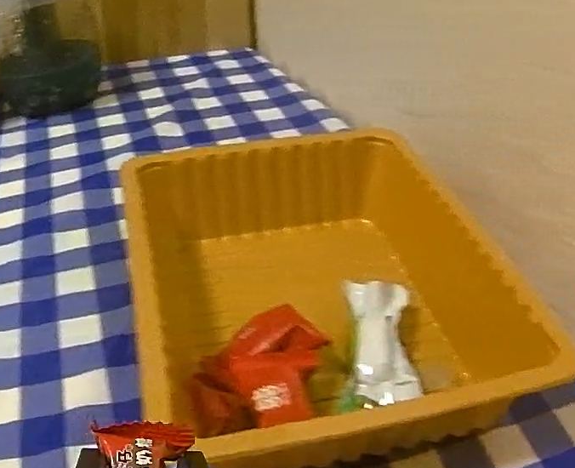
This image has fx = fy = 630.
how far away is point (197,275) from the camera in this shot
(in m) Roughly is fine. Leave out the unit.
0.45
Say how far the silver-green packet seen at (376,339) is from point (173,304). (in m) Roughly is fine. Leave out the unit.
0.12
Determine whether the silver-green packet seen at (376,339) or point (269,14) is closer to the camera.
silver-green packet seen at (376,339)
